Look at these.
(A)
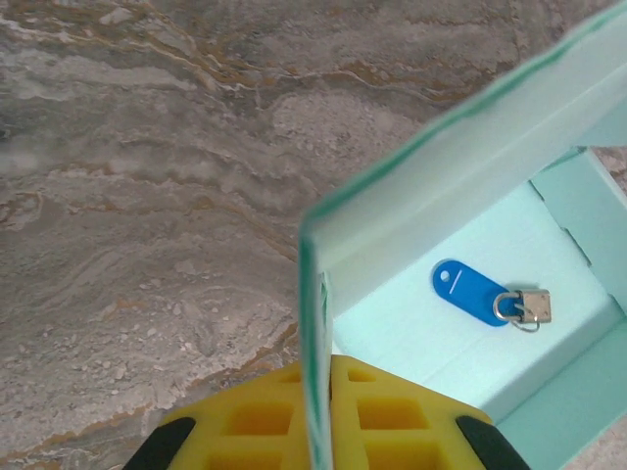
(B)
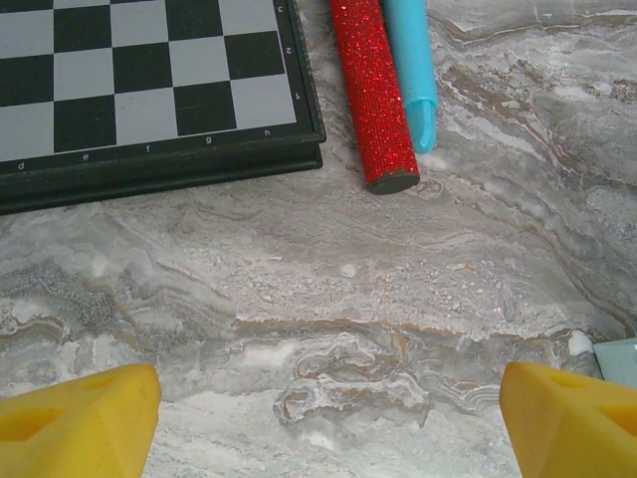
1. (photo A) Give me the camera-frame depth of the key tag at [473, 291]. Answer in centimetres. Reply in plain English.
Around 21.0 centimeters.
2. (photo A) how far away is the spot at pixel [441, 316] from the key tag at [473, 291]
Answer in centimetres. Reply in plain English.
Approximately 2.3 centimeters.
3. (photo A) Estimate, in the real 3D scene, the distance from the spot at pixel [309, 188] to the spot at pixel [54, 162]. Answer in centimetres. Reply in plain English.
About 13.0 centimeters apart.
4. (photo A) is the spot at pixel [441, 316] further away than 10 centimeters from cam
yep
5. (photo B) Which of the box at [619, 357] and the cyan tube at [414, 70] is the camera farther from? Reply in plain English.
The cyan tube, I'd say.
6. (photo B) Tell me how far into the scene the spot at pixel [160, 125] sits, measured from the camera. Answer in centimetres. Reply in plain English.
Roughly 26.3 centimeters from the viewpoint.
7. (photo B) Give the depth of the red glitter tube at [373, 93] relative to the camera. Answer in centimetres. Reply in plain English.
The camera is 29.1 centimeters from the red glitter tube at [373, 93].
